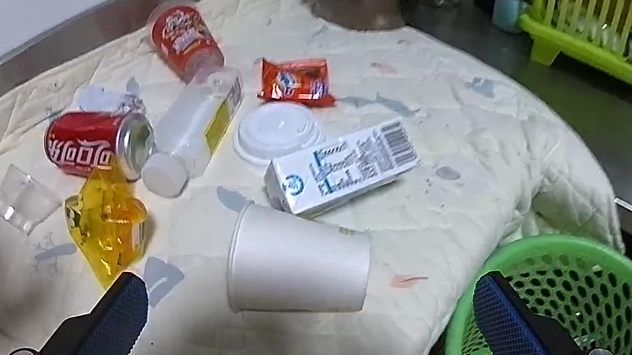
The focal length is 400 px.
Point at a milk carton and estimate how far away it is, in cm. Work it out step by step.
Position in the image: (340, 167)
Edges: (331, 141), (351, 199)
Span in pixels = √((351 − 331)² + (199 − 141)²) = 61 px
Actual span ≈ 4.3 cm
Depth = focal length × actual span ÷ span in pixels = 400 × 4.3 ÷ 61 = 28.2 cm
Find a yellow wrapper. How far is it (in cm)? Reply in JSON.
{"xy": [109, 221], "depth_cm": 27.9}
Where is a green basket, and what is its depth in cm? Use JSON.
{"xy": [620, 301], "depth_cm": 33.6}
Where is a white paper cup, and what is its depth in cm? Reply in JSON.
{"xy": [299, 260], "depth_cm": 23.4}
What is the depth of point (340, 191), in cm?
27.8
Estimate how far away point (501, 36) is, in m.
0.59
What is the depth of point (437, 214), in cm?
32.1
